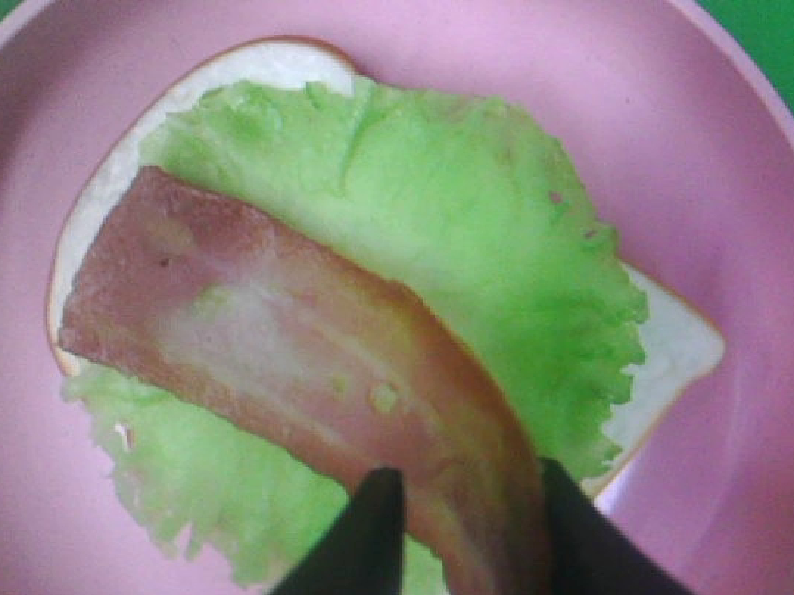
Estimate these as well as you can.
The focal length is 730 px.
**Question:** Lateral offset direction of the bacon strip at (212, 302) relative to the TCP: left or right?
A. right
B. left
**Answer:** B

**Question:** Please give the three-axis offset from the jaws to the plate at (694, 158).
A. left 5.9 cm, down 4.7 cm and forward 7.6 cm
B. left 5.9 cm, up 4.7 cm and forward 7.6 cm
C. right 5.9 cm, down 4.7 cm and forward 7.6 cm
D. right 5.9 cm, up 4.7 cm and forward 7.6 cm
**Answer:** D

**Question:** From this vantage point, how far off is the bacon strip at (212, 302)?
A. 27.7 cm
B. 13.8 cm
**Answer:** B

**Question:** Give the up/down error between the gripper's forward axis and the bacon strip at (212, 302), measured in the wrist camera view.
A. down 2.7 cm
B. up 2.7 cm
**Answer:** B

